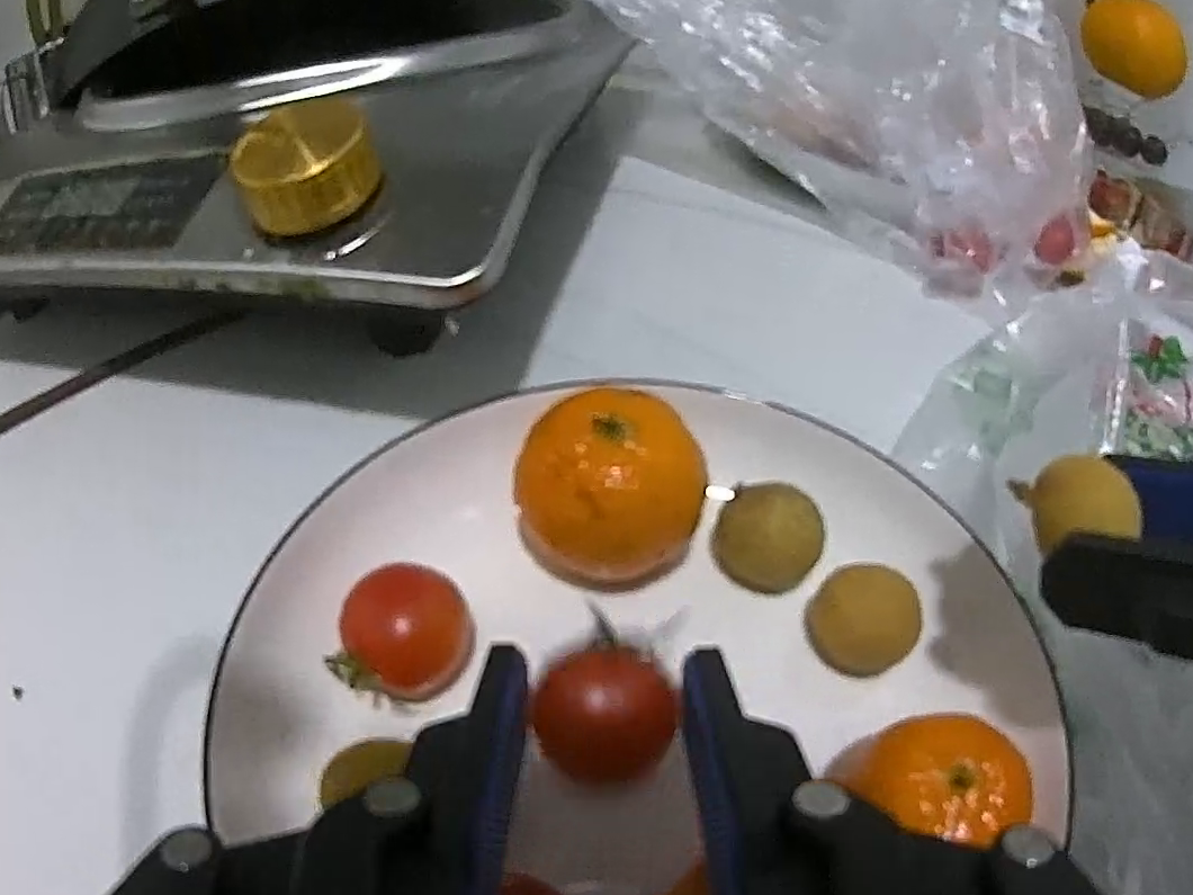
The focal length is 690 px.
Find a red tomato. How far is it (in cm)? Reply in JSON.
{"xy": [606, 714], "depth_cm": 10.7}
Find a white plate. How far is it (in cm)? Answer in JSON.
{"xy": [288, 560], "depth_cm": 13.8}
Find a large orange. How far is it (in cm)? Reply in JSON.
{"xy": [609, 483], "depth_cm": 14.3}
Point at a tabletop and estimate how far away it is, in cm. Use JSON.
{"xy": [41, 582], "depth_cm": 16.0}
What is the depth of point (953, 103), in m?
0.256
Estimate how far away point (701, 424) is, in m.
0.179
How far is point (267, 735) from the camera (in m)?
0.118
